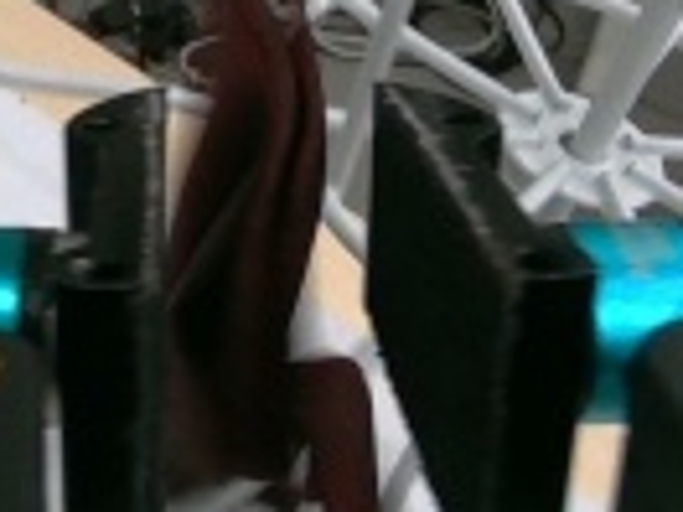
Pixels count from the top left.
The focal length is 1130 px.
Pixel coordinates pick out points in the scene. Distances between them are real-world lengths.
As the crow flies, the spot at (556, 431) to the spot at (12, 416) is 3.9 centimetres.
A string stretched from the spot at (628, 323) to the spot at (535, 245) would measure 0.8 centimetres.
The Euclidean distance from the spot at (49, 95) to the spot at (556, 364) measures 42.0 centimetres.
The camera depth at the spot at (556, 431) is 8.2 centimetres.
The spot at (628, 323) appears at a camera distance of 8.1 centimetres.
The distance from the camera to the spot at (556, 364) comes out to 8.0 centimetres.
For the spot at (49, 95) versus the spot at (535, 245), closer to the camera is the spot at (535, 245).
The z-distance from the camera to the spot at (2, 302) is 7.7 centimetres.
